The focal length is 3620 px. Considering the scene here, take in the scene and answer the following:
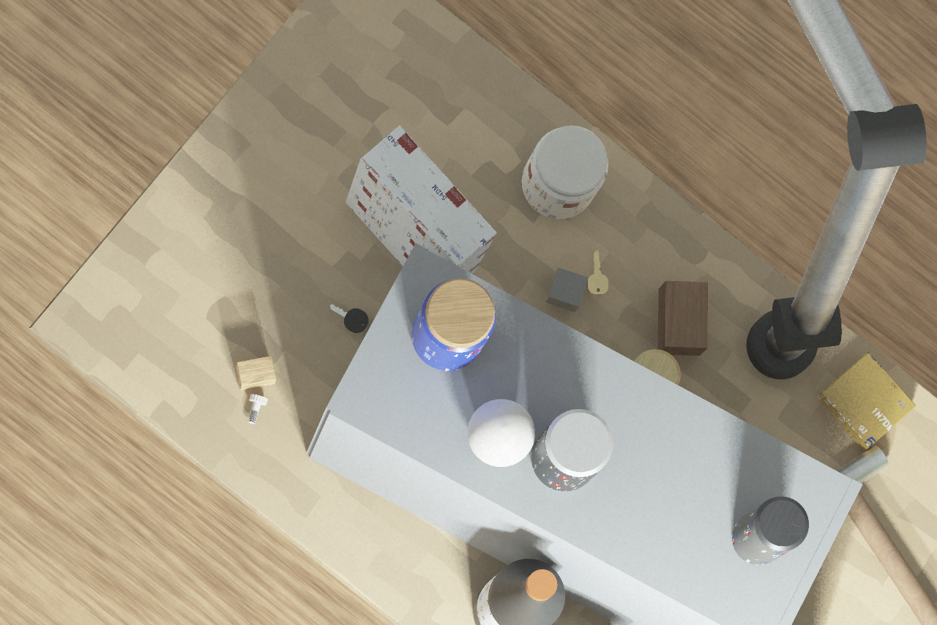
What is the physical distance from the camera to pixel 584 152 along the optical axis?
3.87m

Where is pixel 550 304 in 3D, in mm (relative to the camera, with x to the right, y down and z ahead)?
(89, -8, 3959)

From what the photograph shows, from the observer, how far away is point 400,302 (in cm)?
360.6

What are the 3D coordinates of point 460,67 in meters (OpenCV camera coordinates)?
(-0.008, -0.271, 3.995)

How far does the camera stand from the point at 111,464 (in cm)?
448.9

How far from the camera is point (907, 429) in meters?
3.98

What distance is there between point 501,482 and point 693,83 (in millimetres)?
1190

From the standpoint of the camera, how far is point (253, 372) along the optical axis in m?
3.88

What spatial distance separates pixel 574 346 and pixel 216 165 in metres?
0.54

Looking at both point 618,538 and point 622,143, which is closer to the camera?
point 618,538

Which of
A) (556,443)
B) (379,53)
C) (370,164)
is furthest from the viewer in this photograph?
(379,53)

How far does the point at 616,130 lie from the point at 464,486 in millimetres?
1140

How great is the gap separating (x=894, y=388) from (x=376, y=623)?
2.774 ft

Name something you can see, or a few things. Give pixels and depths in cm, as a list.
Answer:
- bottle [521, 596]: 365.3 cm
- box [416, 205]: 373.5 cm

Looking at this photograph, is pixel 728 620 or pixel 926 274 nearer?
pixel 728 620

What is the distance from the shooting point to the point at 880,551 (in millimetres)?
3926

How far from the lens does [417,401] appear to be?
11.781ft

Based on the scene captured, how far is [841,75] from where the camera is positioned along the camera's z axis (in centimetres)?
338.9
